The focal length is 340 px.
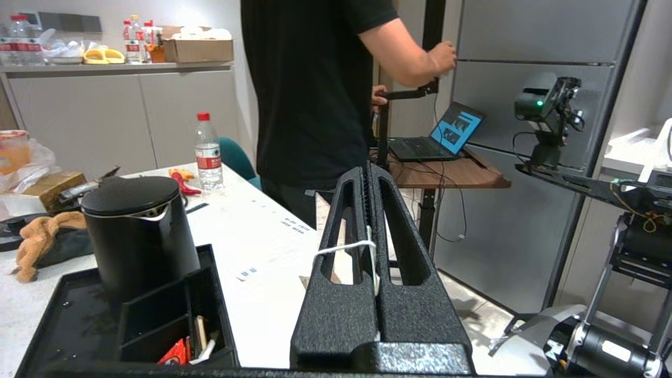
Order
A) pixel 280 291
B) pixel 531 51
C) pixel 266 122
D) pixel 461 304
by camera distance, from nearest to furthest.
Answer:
1. pixel 280 291
2. pixel 266 122
3. pixel 531 51
4. pixel 461 304

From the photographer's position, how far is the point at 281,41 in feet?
2.605

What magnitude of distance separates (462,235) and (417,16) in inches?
88.95

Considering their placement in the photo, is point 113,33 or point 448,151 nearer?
point 448,151

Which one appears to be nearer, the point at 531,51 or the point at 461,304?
the point at 531,51

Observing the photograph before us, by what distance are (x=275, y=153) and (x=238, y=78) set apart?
58.74 inches

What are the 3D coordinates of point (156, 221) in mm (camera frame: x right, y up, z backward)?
(-232, -41, -428)

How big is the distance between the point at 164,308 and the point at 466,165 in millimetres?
1066

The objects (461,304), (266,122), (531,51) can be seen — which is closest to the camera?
(266,122)

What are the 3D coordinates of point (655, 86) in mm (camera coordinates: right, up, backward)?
(1188, 382, -1256)

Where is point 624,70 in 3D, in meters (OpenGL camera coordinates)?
(0.934, 0.385, -1.093)

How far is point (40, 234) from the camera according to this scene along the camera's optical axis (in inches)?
24.56

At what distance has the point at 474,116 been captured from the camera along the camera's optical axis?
50.04 inches

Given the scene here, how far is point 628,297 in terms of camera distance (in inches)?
44.56

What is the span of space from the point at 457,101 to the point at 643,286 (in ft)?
3.180

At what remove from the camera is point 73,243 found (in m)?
0.651

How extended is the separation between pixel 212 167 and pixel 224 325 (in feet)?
2.143

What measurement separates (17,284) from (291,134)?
0.607m

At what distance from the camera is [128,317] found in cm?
42.5

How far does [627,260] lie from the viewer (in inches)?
34.36

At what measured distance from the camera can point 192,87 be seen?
1.979m

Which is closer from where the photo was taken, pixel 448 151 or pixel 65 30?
pixel 448 151

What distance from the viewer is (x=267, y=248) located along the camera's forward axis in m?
0.672
